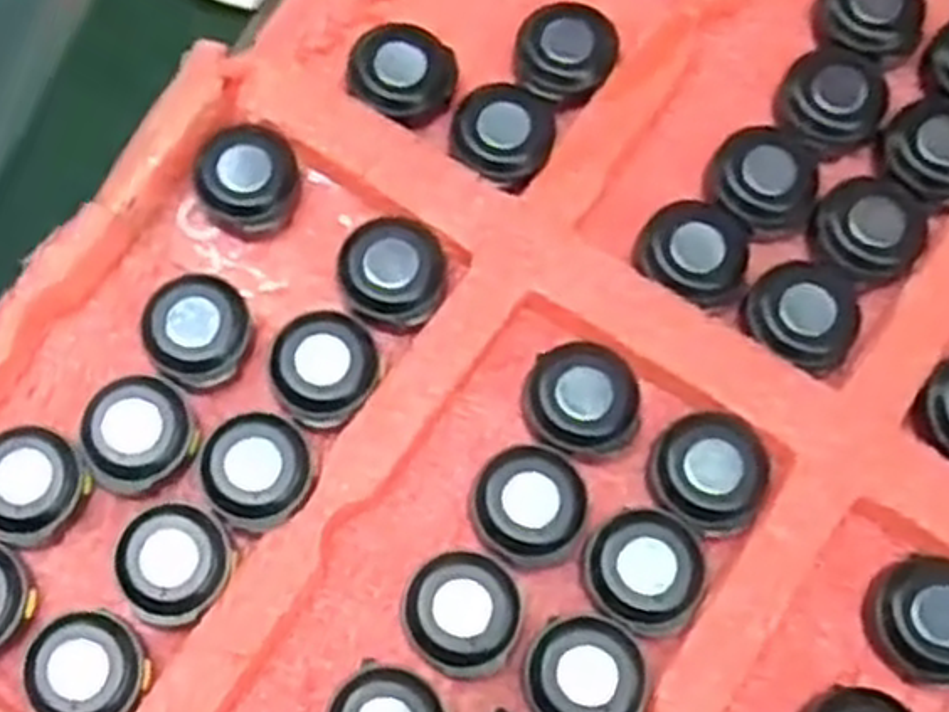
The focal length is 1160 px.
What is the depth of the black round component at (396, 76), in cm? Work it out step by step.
Edges: (356, 42), (450, 103)
True size ≈ 3.1 cm
Size in pixels = √((450 − 356)² + (103 − 42)²) = 112 px
Distance = focal length × true size ÷ size in pixels = 1160 × 3.1 ÷ 112 = 32.1 cm
